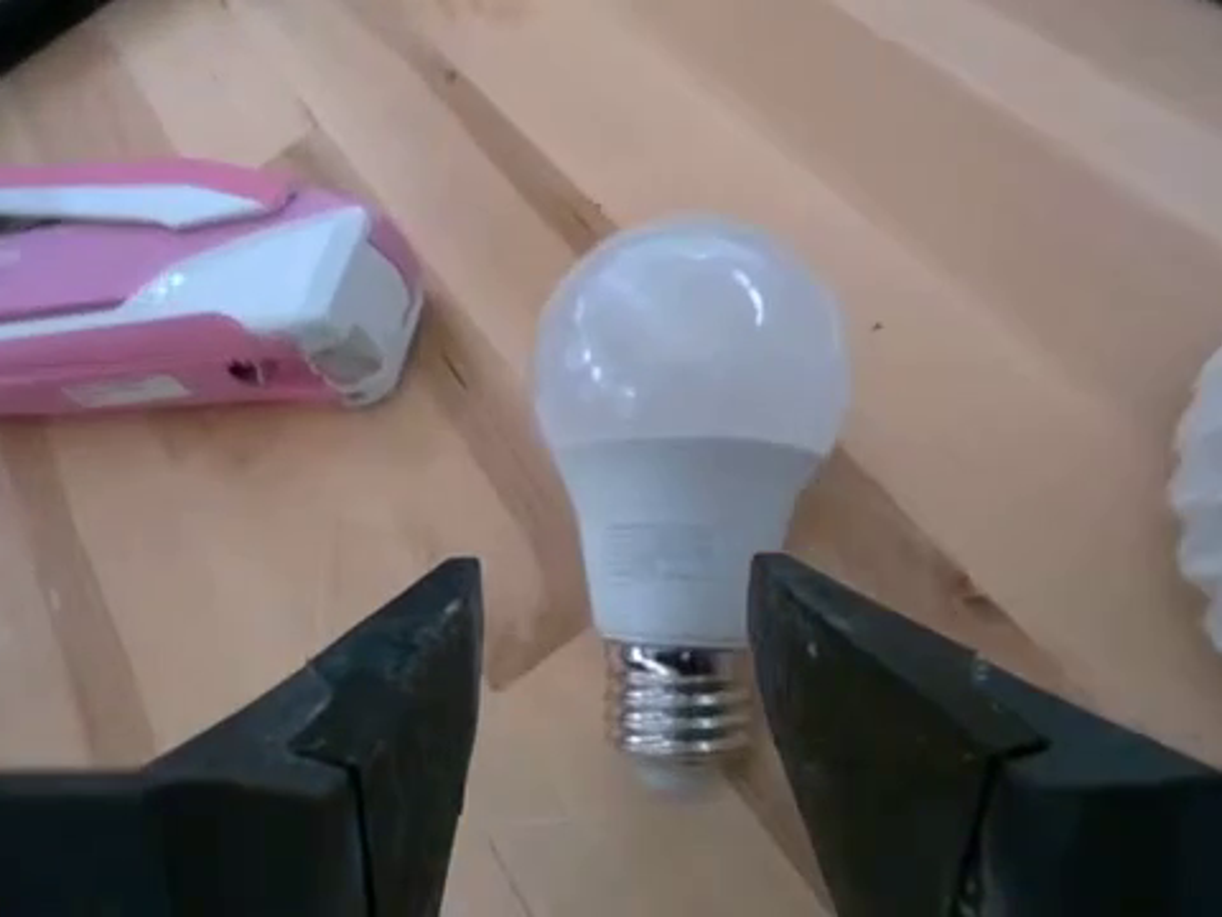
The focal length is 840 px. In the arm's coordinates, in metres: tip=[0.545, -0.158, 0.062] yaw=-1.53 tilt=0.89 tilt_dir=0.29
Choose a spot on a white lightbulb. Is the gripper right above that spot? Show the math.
White lightbulb: pixel (691, 406)
Spot straight below the gripper: (671, 664)
Gap right in the image: about 0.009 m
Gap up in the image: about 0.035 m
Image right, in the arm's axes = (cos(yaw), sin(yaw)) = (cos(-1.53), sin(-1.53)) = (0.041, -0.999)
Image up, in the arm's axes = (-sin(yaw), cos(yaw)) = (0.999, 0.041)
Move = gap right * image right + gap up * image up = 0.009 * (0.041, -0.999) + 0.035 * (0.999, 0.041) = (0.035, -0.008) m
New position = tip + move = (0.545, -0.158) + (0.035, -0.008) = (0.580, -0.166) m
Distance to move = sqrt(0.035^2 + (-0.008)^2) = 0.036 m
Lined up (within 0.02 m)? 0.036 >= 0.02, so no
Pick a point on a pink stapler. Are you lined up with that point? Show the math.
Pink stapler: pixel (143, 281)
Spot straight below the gripper: (671, 664)
Gap right in the image: about -0.120 m
Gap up in the image: about 0.099 m
Image right, in the arm's axes = (cos(yaw), sin(yaw)) = (cos(-1.53), sin(-1.53)) = (0.041, -0.999)
Image up, in the arm's axes = (-sin(yaw), cos(yaw)) = (0.999, 0.041)
Move = gap right * image right + gap up * image up = -0.120 * (0.041, -0.999) + 0.099 * (0.999, 0.041) = (0.094, 0.124) m
New position = tip + move = (0.545, -0.158) + (0.094, 0.124) = (0.639, -0.034) m
Distance to move = sqrt(0.094^2 + 0.124^2) = 0.156 m
Lined up (within 0.02 m)? 0.156 >= 0.02, so no
